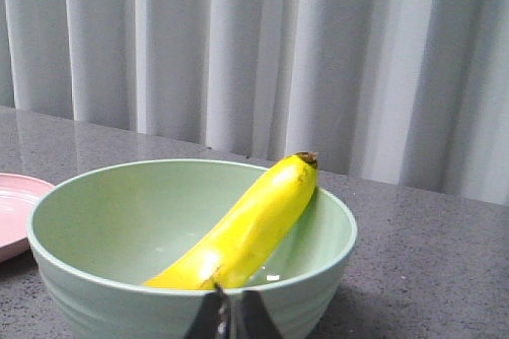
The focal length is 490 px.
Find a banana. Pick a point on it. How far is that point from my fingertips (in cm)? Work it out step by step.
Where the fingertips would meet: pixel (233, 325), depth ≈ 11.7 cm
Banana: pixel (229, 254), depth ≈ 32.8 cm
Ahead = object depth - fingertip depth = 32.8 - 11.7 = 21.1 cm
Right of the fingertips ≈ -0.1 cm
Down from the fingertips ≈ 1.0 cm
Distance = √(ahead² + right² + down²) = √(21.1² + (-0.1)² + 1.0²) = 21.1 cm
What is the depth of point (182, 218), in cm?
40.3
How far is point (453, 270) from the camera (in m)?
0.453
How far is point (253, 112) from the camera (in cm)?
76.5
